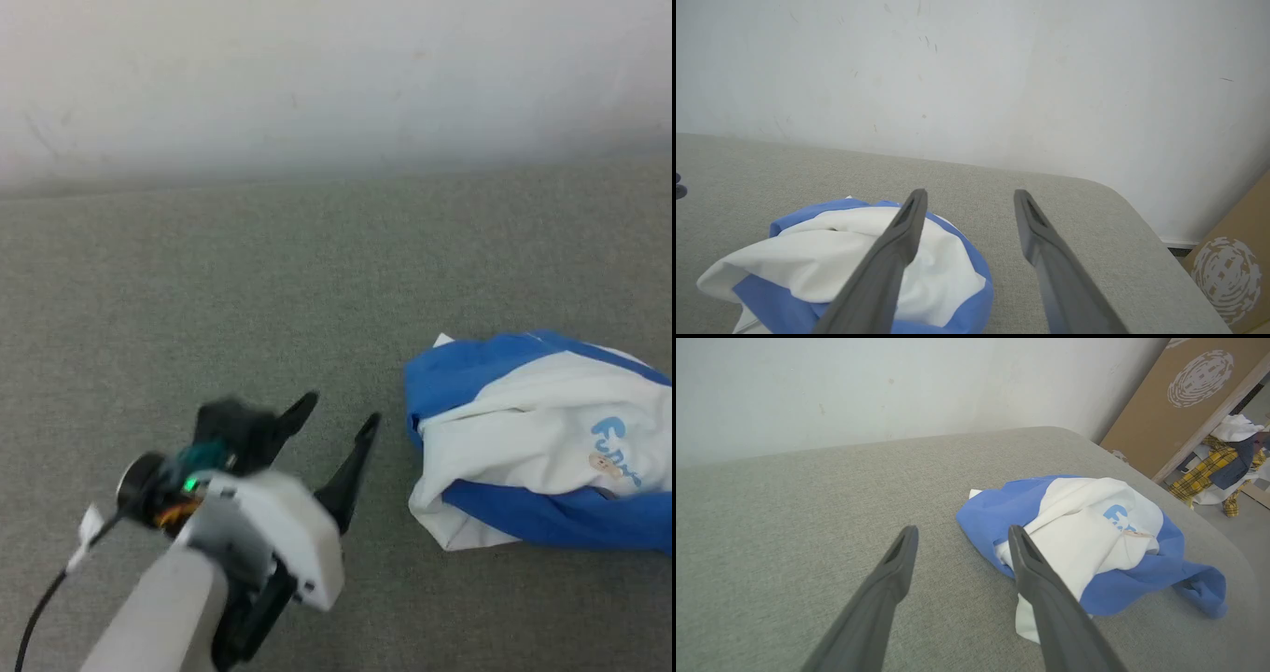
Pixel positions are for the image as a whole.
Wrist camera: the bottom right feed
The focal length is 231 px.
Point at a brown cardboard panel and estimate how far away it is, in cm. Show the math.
Pixel: (1182, 394)
Edge pixels: (1155, 364), (1210, 415)
Size in pixels = √((1210 − 1155)² + (415 − 364)²) = 75 px
Physical size ≈ 23.1 cm
Depth = focal length × physical size / size in pixels = 231 × 23.1 / 75 = 71.1 cm
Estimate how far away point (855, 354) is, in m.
0.366
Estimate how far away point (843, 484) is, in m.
0.253
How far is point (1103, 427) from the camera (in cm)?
96.5
